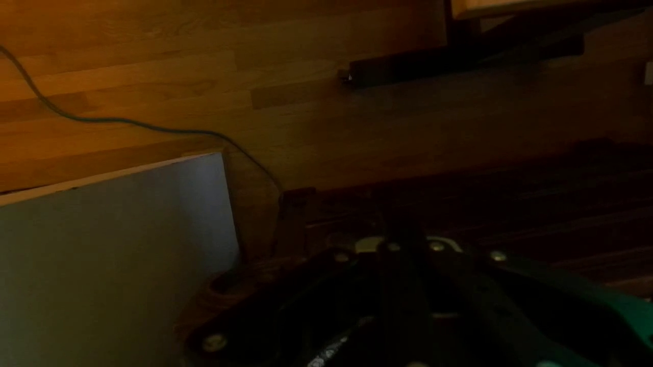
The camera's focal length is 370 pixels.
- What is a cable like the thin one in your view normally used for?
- Carrying power or data
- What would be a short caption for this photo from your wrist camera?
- Dim view of a wooden floor
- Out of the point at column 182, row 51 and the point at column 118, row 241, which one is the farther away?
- the point at column 182, row 51
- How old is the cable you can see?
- Can't tell from the photo
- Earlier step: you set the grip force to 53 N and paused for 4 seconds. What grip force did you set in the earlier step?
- 53 N
